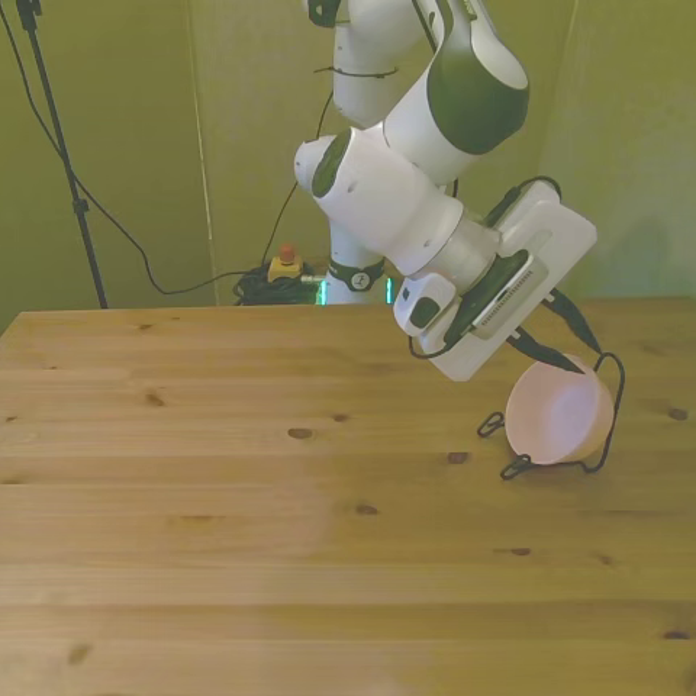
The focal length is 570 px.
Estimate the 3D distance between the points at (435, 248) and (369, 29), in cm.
31.4
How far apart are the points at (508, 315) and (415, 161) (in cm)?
17.6
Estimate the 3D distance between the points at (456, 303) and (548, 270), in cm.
9.2
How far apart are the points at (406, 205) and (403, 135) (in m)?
0.08
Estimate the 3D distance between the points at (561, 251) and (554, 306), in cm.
5.8
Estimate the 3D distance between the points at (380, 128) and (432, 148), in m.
0.07
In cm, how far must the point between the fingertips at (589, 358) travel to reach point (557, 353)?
4.2
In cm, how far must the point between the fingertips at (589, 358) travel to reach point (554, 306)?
8.0
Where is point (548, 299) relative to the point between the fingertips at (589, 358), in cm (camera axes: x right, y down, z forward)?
-5.9, -6.0, -3.3
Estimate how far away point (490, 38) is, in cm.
50.6
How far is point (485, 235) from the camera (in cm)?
53.0
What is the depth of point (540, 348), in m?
0.59
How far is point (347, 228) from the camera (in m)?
0.54
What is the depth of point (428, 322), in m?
0.56
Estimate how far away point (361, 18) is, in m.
0.66
